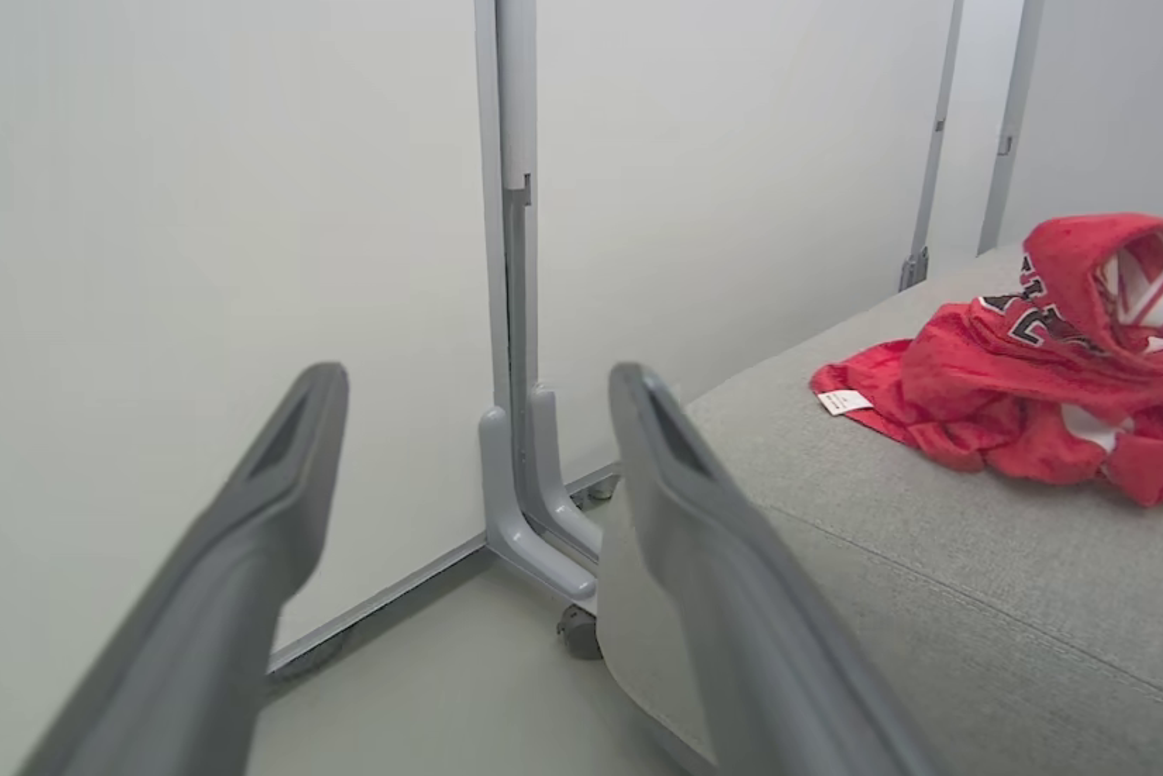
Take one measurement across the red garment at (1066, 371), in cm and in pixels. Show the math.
Physical span ≈ 15.1 cm
Endpoints: (1046, 482), (1096, 216)
Span in the image = sqrt((1096 - 1046)^2 + (482 - 216)^2) = 271 px
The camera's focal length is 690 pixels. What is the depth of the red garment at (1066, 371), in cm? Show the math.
Depth = focal length * physical span / span in the image = 690 * 15.1 / 271 = 38.4 cm
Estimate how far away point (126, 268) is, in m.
0.51
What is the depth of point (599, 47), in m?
0.76
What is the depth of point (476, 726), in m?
0.69
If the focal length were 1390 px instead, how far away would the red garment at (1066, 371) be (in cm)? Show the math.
Depth = focal length * physical span / span in the image = 1390 * 15.1 / 271 = 77.5 cm
